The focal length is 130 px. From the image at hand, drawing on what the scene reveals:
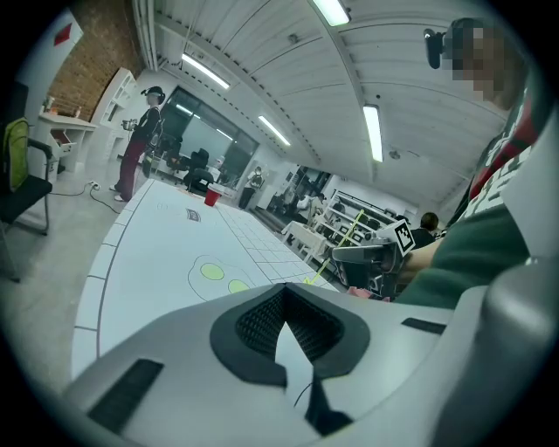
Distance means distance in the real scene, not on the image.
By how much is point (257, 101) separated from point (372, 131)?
284.5 centimetres

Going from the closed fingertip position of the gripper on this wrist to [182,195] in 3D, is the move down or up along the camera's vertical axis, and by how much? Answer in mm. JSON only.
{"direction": "up", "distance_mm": 162}

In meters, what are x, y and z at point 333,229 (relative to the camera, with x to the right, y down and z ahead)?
(1.275, 0.198, 3.151)

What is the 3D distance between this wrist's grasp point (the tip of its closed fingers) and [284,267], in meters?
0.32

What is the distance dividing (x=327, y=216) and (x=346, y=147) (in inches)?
71.90

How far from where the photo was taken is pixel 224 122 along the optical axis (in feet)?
12.00

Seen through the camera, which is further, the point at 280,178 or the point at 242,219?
the point at 280,178

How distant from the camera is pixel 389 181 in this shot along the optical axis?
108.57 inches

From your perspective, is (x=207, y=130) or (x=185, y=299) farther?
(x=207, y=130)

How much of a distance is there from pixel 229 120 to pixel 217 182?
2.24m

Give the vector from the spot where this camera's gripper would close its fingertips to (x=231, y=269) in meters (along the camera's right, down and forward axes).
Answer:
(-0.120, 0.053, 0.161)

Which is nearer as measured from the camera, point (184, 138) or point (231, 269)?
point (231, 269)

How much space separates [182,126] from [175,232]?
480.8 centimetres

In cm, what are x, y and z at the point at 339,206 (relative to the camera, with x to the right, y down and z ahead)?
(153.2, -39.5, 334.6)

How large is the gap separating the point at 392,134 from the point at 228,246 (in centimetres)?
274.8

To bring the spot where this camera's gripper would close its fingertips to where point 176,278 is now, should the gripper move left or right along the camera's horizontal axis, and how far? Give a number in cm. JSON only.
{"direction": "left", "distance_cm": 17.6}

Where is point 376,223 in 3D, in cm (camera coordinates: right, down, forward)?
(222.7, 4.3, 270.9)

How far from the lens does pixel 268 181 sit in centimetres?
503.5

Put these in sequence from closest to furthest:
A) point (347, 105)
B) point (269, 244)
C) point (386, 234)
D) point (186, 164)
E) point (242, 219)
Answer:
point (386, 234), point (269, 244), point (242, 219), point (347, 105), point (186, 164)

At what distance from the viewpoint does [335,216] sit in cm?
337.2

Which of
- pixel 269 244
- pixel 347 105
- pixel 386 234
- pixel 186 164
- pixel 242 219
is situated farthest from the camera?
pixel 186 164

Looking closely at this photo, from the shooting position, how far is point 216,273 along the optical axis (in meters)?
0.23

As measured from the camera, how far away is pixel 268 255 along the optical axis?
435mm

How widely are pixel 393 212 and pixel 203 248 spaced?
138.98 inches

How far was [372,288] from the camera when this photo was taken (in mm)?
203

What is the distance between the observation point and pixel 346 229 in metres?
3.04

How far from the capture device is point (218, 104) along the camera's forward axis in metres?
3.16
